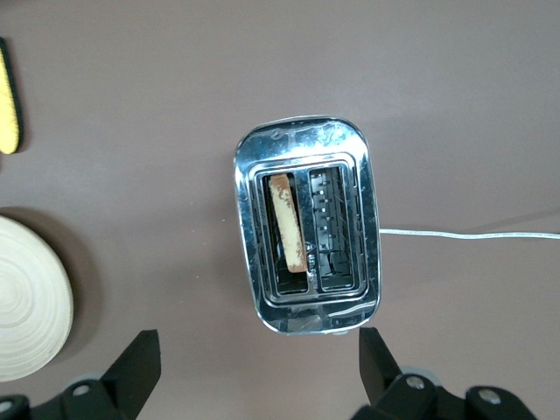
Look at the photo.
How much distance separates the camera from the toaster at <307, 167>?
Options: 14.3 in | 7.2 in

14.3 in

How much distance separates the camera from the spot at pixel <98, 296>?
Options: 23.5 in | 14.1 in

23.5 in

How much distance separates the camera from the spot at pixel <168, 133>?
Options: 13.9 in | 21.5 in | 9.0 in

21.5 in

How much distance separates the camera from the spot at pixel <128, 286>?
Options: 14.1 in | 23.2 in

23.2 in

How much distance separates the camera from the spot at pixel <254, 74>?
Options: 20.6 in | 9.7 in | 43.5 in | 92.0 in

20.6 in

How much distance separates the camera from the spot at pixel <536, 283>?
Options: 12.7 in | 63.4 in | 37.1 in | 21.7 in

21.7 in

